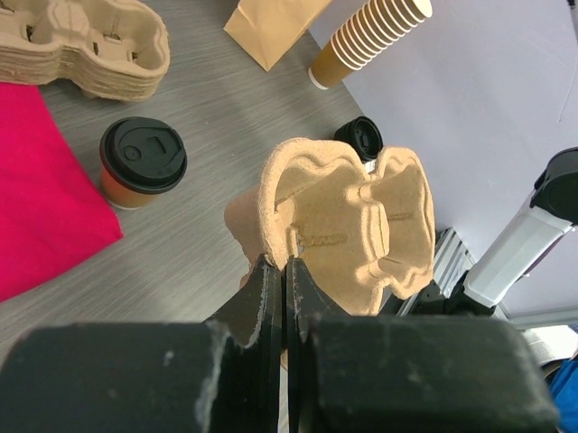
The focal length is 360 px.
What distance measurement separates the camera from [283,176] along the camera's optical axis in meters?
0.160

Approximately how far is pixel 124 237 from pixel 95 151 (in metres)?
0.116

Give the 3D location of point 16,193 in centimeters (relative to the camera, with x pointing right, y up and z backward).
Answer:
(-27.4, 2.5, -35.1)

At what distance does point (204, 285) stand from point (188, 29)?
0.442 m

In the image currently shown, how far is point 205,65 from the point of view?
0.599 m

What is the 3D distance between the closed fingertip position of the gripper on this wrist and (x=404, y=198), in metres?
0.169

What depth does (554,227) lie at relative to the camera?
1.505 ft

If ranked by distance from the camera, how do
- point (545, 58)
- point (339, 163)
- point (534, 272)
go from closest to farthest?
1. point (339, 163)
2. point (545, 58)
3. point (534, 272)

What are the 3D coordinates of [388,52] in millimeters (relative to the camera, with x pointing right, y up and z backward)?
(224, 376, -799)

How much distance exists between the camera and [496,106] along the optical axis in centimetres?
72.5

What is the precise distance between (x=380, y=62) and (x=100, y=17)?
0.607 m

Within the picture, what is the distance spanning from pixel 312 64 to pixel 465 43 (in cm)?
31.1

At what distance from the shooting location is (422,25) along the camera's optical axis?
0.736m

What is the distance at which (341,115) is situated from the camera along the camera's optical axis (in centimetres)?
79.2

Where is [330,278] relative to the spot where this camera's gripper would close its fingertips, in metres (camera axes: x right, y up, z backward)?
(0.028, -0.017, -0.060)

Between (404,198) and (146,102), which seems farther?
(146,102)

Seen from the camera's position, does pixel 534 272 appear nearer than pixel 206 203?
No

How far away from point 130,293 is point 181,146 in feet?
0.584

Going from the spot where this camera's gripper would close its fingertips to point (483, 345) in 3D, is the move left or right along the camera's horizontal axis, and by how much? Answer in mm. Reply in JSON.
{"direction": "right", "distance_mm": 22}

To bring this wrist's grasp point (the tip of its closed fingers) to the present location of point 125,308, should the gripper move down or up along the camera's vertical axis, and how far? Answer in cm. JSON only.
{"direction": "down", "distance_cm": 8.4}

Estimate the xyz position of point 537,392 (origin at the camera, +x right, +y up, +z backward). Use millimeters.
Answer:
(22, -15, -31)

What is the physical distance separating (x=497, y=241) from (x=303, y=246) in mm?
441

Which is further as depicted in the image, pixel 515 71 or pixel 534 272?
pixel 534 272

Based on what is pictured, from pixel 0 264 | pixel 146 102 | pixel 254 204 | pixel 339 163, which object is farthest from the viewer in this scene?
pixel 146 102

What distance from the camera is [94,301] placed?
1.249 ft

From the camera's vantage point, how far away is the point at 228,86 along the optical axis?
613 millimetres

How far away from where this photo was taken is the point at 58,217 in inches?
14.42
